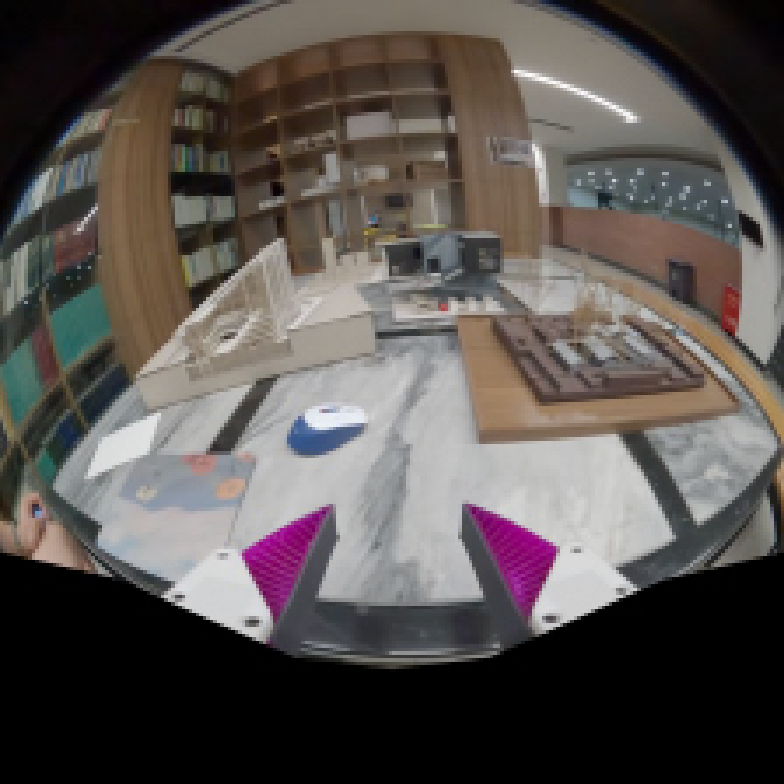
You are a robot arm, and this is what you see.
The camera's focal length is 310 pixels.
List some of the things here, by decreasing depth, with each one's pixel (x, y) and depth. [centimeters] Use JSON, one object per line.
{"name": "white architectural model", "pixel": [253, 309], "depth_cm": 60.0}
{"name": "brown architectural model", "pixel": [561, 358], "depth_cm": 44.0}
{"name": "wooden board", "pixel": [505, 407], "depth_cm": 40.4}
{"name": "blue and white computer mouse", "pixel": [323, 428], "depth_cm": 38.0}
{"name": "gray floral mouse pad", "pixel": [169, 512], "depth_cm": 29.2}

